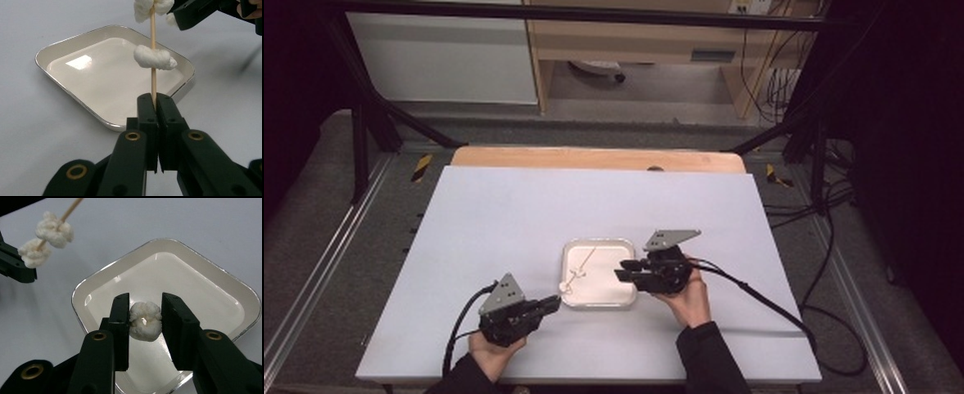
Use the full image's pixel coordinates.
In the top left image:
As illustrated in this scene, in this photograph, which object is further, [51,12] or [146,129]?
[51,12]

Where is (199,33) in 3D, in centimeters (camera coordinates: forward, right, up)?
(34.9, 13.6, 12.9)

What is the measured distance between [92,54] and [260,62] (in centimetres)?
28.1

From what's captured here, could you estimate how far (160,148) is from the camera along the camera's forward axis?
84mm

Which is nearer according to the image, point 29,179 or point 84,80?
point 29,179

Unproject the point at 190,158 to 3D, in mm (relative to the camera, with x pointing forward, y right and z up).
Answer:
(61, 21, -21)

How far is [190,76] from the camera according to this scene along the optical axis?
0.708 ft

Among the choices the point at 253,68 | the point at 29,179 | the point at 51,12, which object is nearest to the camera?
the point at 29,179

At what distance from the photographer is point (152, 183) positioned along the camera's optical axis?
139 millimetres

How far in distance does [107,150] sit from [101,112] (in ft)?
0.13

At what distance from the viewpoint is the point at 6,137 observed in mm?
147

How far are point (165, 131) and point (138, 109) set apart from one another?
0.02 m

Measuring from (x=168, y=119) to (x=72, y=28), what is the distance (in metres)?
0.26

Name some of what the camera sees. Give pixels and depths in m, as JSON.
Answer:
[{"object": "white tray", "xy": [62, 43], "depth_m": 0.224}]

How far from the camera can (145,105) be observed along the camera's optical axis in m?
0.09

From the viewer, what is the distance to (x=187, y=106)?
0.665ft

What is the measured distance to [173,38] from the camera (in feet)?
1.03

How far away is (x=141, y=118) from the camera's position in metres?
0.08
